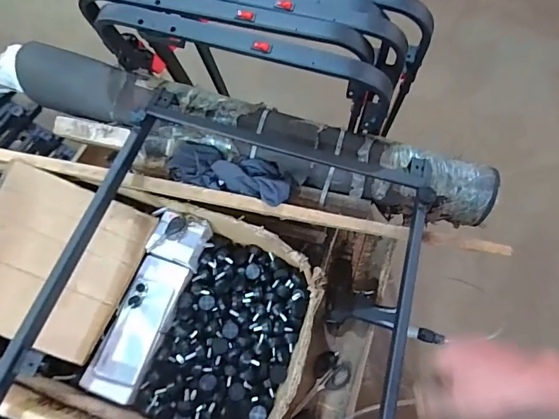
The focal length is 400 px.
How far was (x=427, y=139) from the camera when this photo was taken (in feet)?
7.558

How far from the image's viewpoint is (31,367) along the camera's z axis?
551mm

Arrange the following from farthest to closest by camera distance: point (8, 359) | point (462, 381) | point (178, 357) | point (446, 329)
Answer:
1. point (446, 329)
2. point (178, 357)
3. point (8, 359)
4. point (462, 381)

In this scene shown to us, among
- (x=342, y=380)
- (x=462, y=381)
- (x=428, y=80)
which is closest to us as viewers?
(x=462, y=381)

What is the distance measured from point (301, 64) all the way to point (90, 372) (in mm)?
580

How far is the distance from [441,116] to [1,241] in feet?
6.987

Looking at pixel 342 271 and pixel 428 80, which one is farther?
pixel 428 80

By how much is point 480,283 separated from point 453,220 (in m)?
0.877

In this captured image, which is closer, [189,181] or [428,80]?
[189,181]

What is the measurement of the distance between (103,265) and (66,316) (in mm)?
92

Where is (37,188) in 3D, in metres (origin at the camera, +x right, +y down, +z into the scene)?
(-0.406, -0.038, 0.709)

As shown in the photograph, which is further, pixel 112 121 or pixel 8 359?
pixel 112 121

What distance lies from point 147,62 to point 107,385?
575 millimetres

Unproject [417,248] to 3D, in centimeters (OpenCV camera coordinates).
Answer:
(21.0, 5.8, 59.6)

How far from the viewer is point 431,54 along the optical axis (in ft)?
7.035

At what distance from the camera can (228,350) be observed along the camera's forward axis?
698 mm

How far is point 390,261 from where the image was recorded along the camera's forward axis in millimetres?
817

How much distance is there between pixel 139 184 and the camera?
0.704 m

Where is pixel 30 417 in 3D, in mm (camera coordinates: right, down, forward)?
(-319, 268, 558)

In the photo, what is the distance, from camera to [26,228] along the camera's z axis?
703mm

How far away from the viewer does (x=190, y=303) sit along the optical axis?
28.66 inches

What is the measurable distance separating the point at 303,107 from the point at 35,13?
4.944ft

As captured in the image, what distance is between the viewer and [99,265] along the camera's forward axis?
69.5 cm
